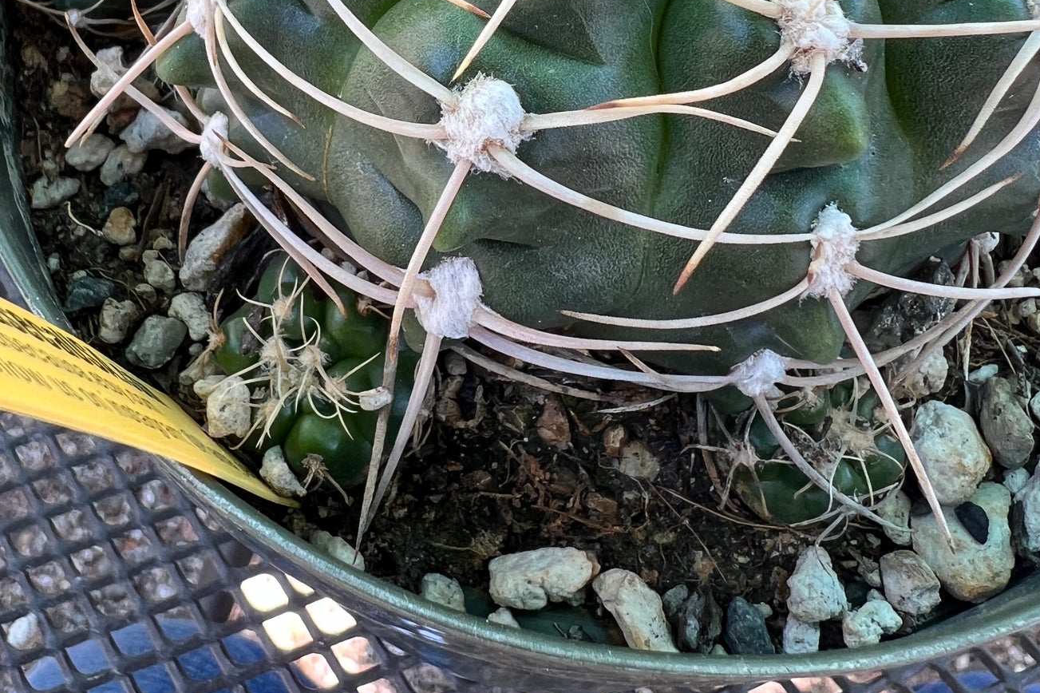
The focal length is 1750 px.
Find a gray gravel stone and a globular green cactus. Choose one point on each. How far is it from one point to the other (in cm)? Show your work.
Gray gravel stone: pixel (969, 552), depth ~ 24.2 cm
Globular green cactus: pixel (300, 382), depth ~ 23.7 cm
Gap across the image ~ 9.5 cm
Depth gap = 24.2 - 23.7 = 0.5 cm
Total distance = sqrt(gap across the image**2 + depth gap**2) = sqrt(9.5**2 + 0.5**2) = 9.5 cm
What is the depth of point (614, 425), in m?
0.249
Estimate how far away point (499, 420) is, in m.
0.249
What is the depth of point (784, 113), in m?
0.196
